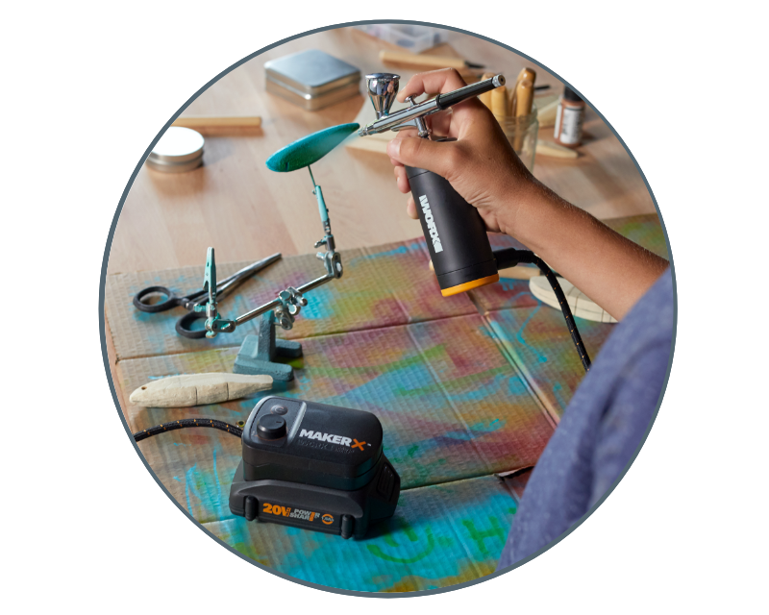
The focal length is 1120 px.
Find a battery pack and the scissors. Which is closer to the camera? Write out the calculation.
Battery pack: pixel (314, 468), depth ≈ 81.8 cm
Scissors: pixel (195, 298), depth ≈ 100.7 cm
Comparison: 81.8 < 100.7
Answer: battery pack
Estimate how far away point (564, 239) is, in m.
0.888
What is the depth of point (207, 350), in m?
0.969
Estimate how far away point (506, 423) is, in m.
0.924
